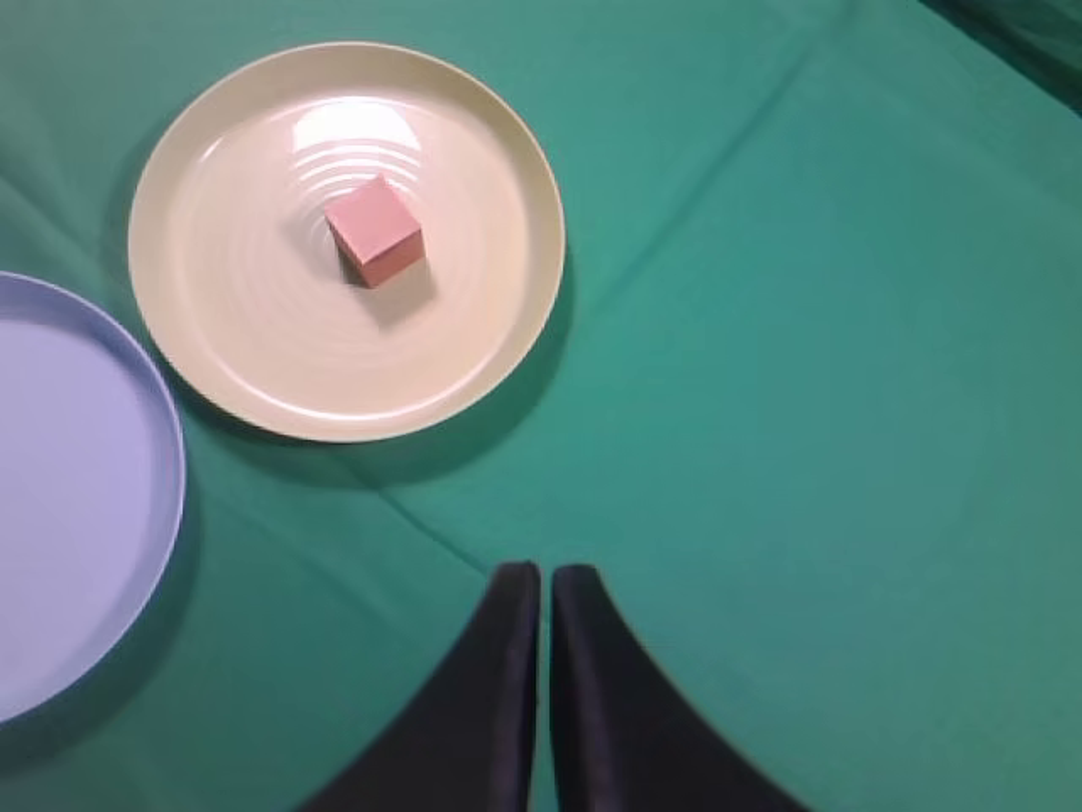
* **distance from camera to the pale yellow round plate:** 37.8 cm
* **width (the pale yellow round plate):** 18.9 cm
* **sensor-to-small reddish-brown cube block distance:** 35.3 cm
